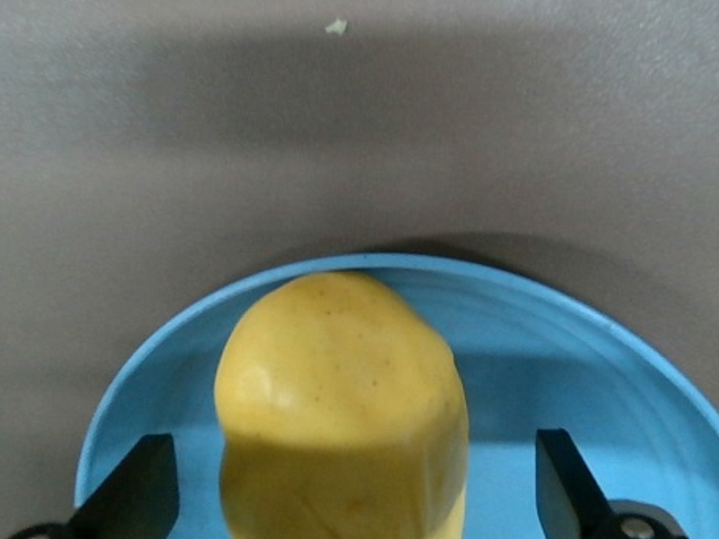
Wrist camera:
**Question:** Depth estimate for the potato at (x=343, y=425), please.
[A] 21.6 centimeters [B] 12.6 centimeters
**Answer:** B

**Question:** Where is the plate at (x=632, y=395) left-right relative to the gripper fingers, and how far?
[A] right by 7.3 centimeters [B] left by 7.3 centimeters
**Answer:** A

**Question:** What's the approach-axis offset to the small pale crumb at (x=337, y=27) from the fingertips?
**Answer:** 0.8 centimeters.

**Question:** I'd like to know the vertical offset, gripper frame, from my fingers' line to the plate at (x=632, y=395).
**Answer:** Up by 1.4 centimeters.

**Question:** To aim at the potato at (x=343, y=425), where should the TCP go, across and up or down?
[A] left by 0.1 centimeters; up by 2.2 centimeters [B] left by 0.1 centimeters; down by 2.2 centimeters
**Answer:** A

